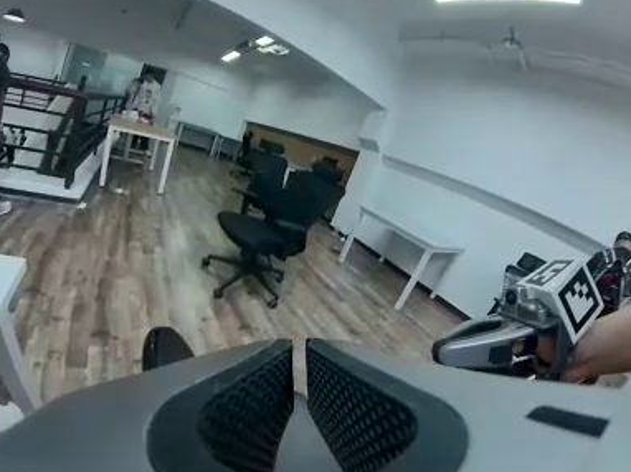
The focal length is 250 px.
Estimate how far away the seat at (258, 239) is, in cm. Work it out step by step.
Real size ≈ 102.8 cm
Endpoints: (233, 283), (299, 172)
Size in pixels = sqrt((299 - 233)^2 + (283 - 172)^2) = 129 px
Distance = focal length * real size / size in pixels = 250 * 102.8 / 129 = 199.2 cm
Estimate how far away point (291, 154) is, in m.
5.275
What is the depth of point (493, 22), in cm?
178.7
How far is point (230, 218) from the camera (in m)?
1.693
